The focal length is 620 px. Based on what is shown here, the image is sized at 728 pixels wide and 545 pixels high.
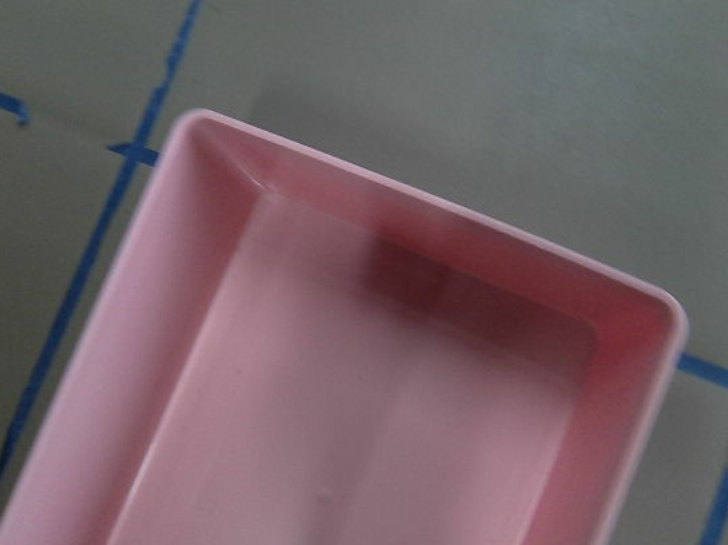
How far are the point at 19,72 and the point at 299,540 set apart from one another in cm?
35.9

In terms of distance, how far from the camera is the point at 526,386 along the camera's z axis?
0.352 metres

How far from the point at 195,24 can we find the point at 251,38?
4.0 centimetres

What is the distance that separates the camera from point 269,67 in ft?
1.324

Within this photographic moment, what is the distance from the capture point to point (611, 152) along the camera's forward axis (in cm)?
36.5

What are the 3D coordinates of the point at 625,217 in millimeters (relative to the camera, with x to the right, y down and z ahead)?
(154, -33, 359)

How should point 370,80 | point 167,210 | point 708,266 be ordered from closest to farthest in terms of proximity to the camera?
1. point 167,210
2. point 708,266
3. point 370,80

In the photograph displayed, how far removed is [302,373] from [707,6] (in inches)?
12.97

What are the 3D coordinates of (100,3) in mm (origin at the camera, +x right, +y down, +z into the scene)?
(-178, -182, 428)

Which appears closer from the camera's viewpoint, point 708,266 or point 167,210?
point 167,210

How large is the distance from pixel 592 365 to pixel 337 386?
0.148 meters

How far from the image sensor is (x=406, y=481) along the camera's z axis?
356mm

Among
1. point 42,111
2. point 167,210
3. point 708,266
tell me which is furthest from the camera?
point 42,111

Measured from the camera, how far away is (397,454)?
0.359m

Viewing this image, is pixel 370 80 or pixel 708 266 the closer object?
pixel 708 266

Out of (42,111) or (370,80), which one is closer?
(370,80)

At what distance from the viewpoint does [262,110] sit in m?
0.400

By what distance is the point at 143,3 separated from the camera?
42.4 cm

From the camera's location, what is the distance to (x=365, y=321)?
14.63 inches

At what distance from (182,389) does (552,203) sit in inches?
9.83

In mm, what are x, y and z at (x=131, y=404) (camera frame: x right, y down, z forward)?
(-127, 72, 342)

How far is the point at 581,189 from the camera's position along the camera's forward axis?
1.197 feet

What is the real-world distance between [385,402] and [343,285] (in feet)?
0.245
